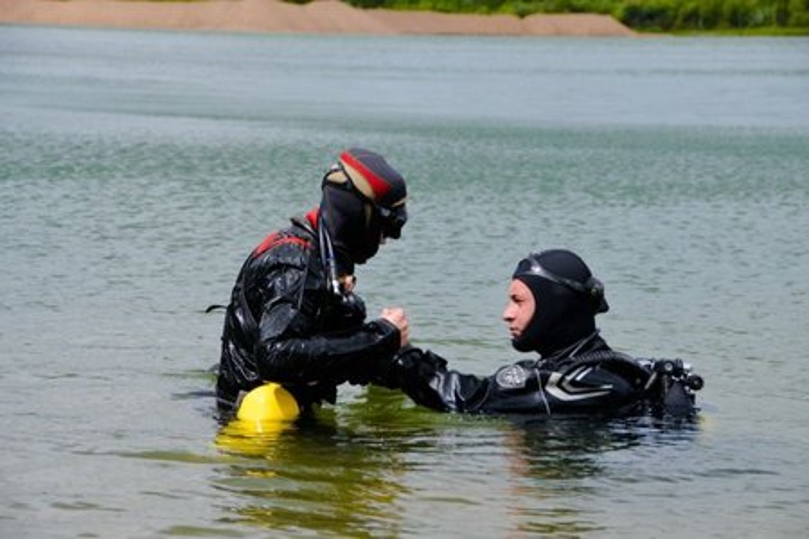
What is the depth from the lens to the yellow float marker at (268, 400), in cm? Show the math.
Edges: (237, 410), (300, 409)
Physical size across the line of sight ~ 32.1 cm
Size in pixels = sqrt((300 - 237)**2 + (410 - 409)**2) = 63 px
Focal length ~ 2020 px
Depth = focal length * physical size / size in pixels = 2020 * 32.1 / 63 = 1029.2 cm
